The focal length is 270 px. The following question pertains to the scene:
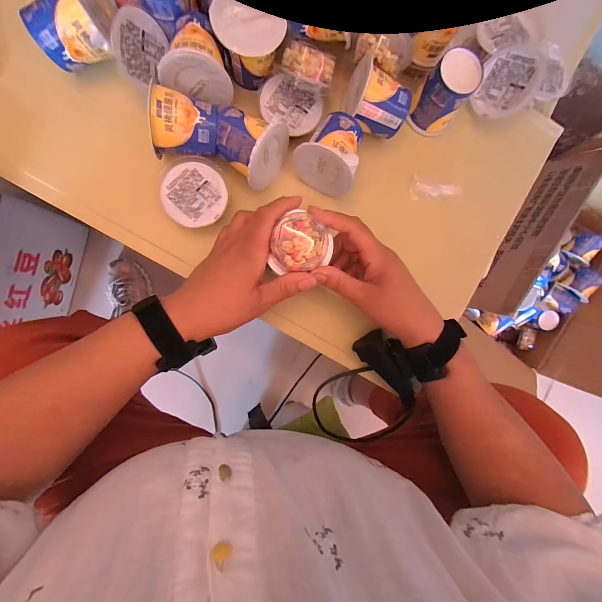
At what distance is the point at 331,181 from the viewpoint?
301mm

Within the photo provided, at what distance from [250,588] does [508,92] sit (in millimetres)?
508

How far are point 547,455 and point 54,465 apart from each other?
1.348ft

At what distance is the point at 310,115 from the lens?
0.304 metres

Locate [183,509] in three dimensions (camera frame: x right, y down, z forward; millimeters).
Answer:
(-78, 139, 182)

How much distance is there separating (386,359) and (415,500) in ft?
0.407

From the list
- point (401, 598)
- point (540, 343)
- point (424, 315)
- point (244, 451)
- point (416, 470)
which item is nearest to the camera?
point (401, 598)

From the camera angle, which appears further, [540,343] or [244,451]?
[540,343]

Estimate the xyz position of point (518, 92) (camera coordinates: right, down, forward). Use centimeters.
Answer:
(24.6, -23.7, 31.2)

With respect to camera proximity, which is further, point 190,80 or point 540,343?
point 540,343

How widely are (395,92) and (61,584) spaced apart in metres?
0.446

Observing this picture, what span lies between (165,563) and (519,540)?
23.1cm

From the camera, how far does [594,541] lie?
19.4 centimetres

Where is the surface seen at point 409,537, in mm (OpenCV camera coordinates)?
(73, 160, 186)

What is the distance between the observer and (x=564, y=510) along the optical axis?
229 millimetres

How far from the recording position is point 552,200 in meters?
0.546

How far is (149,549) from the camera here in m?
0.162

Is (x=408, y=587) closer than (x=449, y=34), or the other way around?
(x=408, y=587)

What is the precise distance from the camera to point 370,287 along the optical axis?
26.4 centimetres

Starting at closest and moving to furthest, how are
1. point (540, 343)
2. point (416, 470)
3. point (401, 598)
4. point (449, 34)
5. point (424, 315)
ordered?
point (401, 598)
point (424, 315)
point (449, 34)
point (416, 470)
point (540, 343)

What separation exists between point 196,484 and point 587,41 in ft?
2.232

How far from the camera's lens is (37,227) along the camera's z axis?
51.8 cm

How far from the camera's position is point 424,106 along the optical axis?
1.027 ft
